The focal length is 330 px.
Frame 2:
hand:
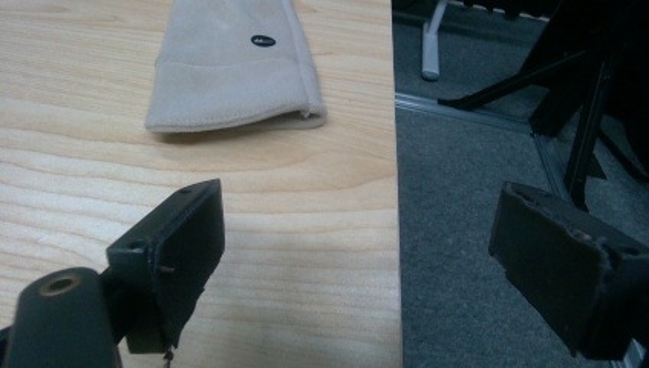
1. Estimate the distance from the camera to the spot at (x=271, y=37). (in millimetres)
Roughly 205 mm from the viewpoint.
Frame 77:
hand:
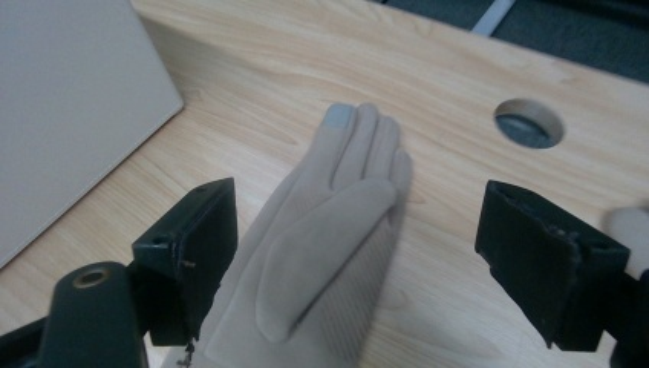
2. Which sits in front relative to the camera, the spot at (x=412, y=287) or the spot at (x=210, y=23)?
The spot at (x=412, y=287), by the look of it.
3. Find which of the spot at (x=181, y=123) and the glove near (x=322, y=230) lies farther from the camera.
The spot at (x=181, y=123) is the more distant one.
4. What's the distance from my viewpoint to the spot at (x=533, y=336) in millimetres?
It's roughly 173 mm from the lens.
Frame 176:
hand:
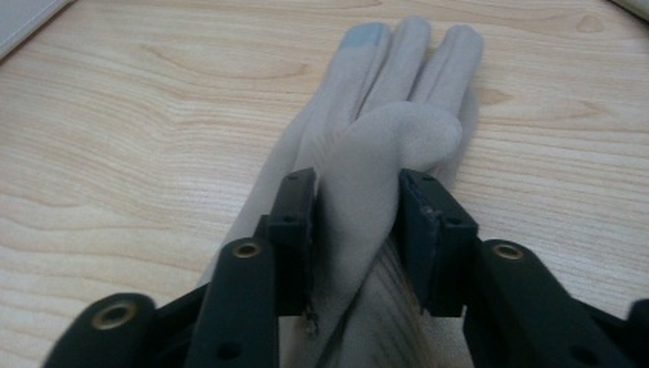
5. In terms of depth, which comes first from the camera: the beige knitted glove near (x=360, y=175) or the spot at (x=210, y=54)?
That's the beige knitted glove near (x=360, y=175).
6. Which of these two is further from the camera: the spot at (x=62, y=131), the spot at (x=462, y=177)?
The spot at (x=62, y=131) is the farther one.
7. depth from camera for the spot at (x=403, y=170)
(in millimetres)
Maybe 92 mm.
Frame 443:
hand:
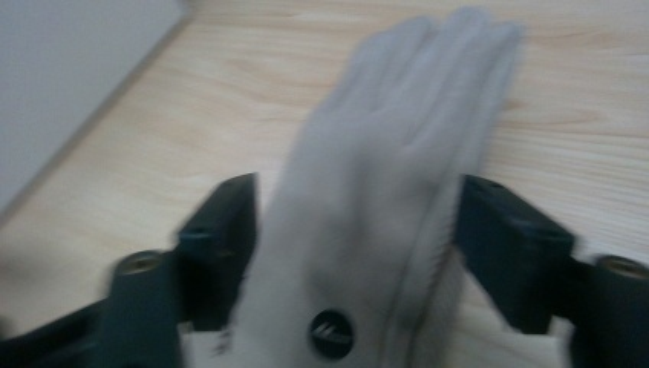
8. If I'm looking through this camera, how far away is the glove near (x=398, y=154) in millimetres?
Its depth is about 142 mm.
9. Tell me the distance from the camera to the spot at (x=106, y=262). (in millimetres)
Roughly 174 mm.
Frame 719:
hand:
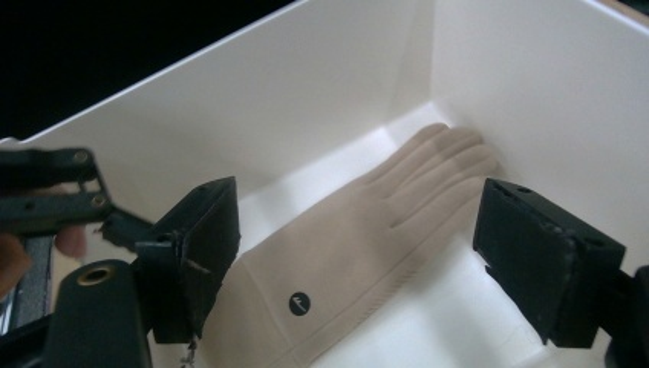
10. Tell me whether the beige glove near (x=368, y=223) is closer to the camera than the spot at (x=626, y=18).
No
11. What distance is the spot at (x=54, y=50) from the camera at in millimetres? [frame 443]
Roughly 203 mm.
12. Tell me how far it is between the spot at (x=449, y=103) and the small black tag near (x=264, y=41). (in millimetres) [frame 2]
Best guess: 1191 mm.
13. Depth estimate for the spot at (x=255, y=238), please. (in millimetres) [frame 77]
Depth: 206 mm.
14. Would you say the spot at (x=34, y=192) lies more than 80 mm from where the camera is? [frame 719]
Yes
